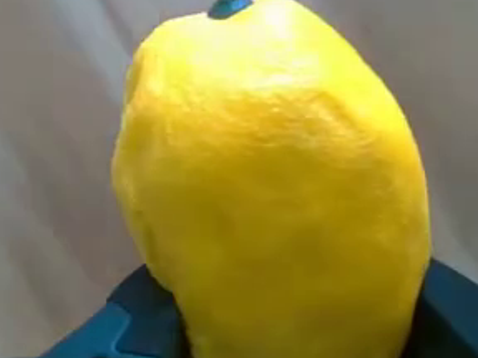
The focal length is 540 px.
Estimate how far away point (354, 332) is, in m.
0.07
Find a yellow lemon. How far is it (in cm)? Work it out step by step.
Position in the image: (273, 198)
Endpoints: (144, 257), (413, 139)
Size in pixels = √((413 - 144)² + (257 - 139)²) = 294 px
Physical size ≈ 4.2 cm
Distance from the camera = focal length · physical size / size in pixels = 540 · 4.2 / 294 = 7.7 cm
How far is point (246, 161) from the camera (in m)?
0.07
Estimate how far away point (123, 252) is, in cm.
14.1
